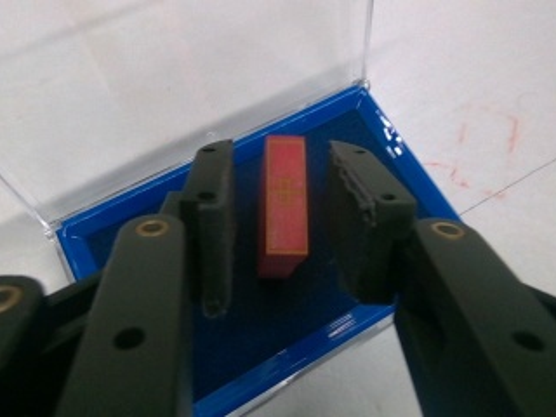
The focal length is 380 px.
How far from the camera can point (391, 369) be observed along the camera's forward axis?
5.49 inches

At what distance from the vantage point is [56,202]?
0.480 ft

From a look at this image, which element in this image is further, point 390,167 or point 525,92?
point 525,92

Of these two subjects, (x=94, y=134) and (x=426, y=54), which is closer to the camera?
(x=94, y=134)

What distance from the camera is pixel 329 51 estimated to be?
7.22 inches

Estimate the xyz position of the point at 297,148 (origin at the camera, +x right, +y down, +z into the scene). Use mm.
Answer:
(6, -18, 112)

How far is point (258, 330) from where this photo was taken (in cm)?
12.5

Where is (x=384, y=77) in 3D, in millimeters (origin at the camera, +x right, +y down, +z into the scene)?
(50, -62, 181)

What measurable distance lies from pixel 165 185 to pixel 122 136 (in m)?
0.041

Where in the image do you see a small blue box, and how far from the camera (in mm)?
[407, 171], 149 mm

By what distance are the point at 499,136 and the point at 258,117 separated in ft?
0.361

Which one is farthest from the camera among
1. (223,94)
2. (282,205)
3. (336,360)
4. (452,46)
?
(452,46)

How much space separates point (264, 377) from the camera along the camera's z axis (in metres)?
0.120

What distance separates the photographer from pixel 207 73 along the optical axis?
0.173 m

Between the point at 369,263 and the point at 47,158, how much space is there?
0.139 m

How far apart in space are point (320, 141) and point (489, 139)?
0.083 meters

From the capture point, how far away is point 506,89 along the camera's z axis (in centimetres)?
18.6

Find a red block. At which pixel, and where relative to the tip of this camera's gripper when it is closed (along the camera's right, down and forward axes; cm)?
(285, 204), offset (0.4, 0.3, -0.5)

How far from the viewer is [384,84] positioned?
0.180 metres
